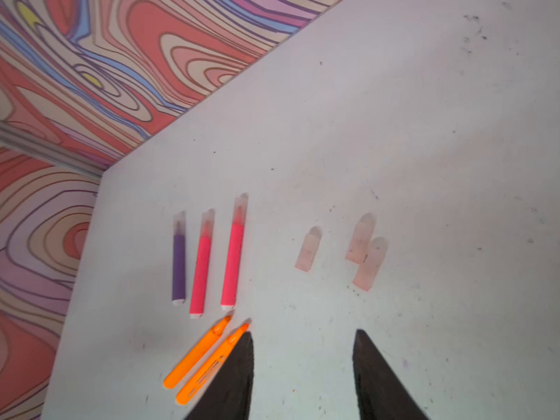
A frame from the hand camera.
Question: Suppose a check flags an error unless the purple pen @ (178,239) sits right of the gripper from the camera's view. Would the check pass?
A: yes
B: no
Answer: B

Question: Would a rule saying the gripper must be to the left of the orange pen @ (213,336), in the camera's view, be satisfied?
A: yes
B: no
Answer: B

